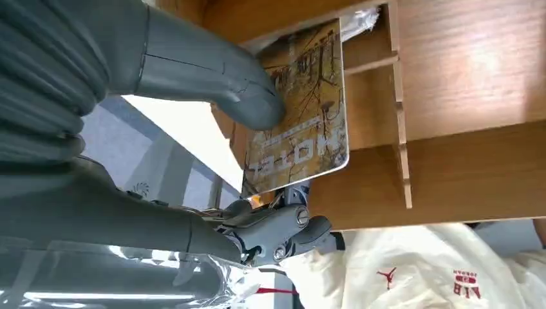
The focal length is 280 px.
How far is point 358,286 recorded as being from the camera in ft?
2.202

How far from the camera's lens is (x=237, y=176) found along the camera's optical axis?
448 millimetres

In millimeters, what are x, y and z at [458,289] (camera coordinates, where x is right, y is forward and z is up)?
(448, 666, -322)

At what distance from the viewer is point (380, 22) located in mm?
132

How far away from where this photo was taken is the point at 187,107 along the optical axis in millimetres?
293

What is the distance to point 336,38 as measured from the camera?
0.115 metres

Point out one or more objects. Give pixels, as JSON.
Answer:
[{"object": "card", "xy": [302, 109]}]

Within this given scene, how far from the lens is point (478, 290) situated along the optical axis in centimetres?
66.9

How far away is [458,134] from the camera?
0.190 meters

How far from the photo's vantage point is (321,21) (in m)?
0.121
